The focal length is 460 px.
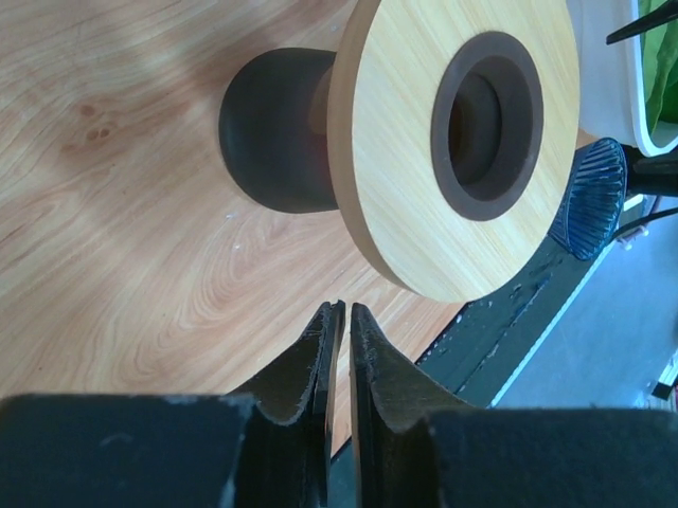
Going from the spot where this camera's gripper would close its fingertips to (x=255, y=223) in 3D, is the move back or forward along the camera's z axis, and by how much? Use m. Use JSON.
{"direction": "forward", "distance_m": 0.118}

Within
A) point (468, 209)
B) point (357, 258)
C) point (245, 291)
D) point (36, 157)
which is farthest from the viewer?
point (357, 258)

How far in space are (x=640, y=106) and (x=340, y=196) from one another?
0.341 meters

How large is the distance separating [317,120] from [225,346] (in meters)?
0.149

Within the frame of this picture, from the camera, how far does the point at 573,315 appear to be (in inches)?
20.75

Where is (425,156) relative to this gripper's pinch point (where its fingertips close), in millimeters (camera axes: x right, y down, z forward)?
(24, -48, -14)

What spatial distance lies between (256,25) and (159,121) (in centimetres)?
7.4

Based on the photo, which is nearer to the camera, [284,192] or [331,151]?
[331,151]

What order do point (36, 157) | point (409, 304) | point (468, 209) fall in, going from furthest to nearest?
point (409, 304)
point (36, 157)
point (468, 209)

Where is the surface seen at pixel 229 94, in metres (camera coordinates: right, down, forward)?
(-0.057, -0.082, 0.238)

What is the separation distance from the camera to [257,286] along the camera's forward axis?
276 mm

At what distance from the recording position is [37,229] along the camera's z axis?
20.4cm

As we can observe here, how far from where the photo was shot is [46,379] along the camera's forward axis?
0.717 ft

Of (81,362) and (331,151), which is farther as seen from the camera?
(81,362)

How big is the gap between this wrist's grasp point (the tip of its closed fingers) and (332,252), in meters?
0.157

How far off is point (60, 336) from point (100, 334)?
17mm

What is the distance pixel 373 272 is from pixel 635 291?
49.3 cm

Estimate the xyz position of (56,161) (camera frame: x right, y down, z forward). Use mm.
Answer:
(-125, -41, 204)

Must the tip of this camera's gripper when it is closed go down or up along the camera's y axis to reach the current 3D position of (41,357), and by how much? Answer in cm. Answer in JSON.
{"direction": "down", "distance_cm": 3.0}

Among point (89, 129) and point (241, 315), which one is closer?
point (89, 129)

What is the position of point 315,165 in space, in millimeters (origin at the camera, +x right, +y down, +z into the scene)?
(-10, -38, 200)

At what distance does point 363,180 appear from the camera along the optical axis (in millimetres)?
124

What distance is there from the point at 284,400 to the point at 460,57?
0.362 ft

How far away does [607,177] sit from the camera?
367 mm

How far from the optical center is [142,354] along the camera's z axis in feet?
0.799

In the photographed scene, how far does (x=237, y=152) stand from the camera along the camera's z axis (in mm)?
239

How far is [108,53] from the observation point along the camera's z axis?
207 mm
